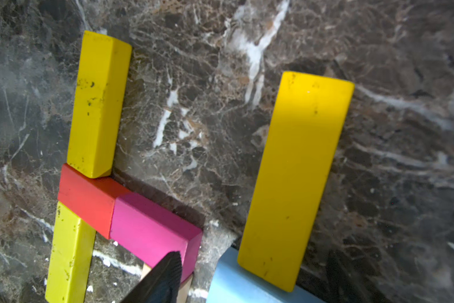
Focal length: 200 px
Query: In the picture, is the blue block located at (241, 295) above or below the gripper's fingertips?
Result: Below.
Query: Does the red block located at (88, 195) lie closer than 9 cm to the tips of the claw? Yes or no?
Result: No.
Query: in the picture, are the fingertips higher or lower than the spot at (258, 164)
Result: Lower.
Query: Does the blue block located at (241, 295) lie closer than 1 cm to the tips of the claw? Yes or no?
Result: No.
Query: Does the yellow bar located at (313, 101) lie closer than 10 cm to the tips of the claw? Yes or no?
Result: Yes.
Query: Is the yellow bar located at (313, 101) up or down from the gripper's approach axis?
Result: Up.
